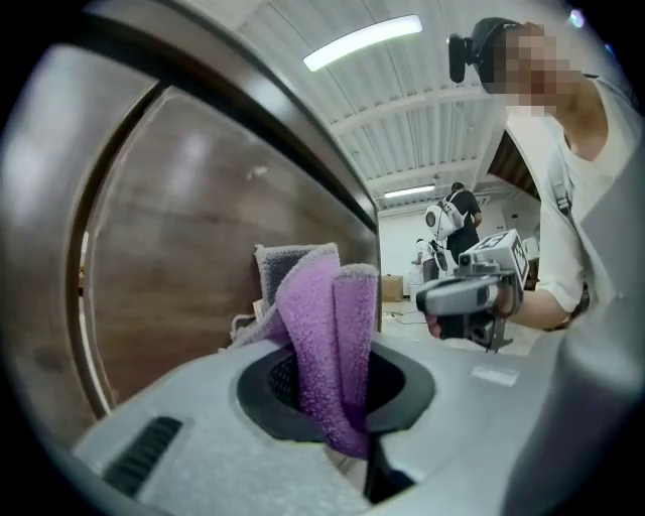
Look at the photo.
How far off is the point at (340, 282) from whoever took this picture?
Around 0.08 m.

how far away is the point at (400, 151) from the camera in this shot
Around 2.45 m.

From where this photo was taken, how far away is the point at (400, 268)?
Around 4.19 m.

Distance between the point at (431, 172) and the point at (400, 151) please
Around 0.93 m.

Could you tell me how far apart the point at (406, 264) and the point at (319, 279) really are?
Around 4.65 m.

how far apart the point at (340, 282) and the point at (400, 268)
Around 4.64 m.

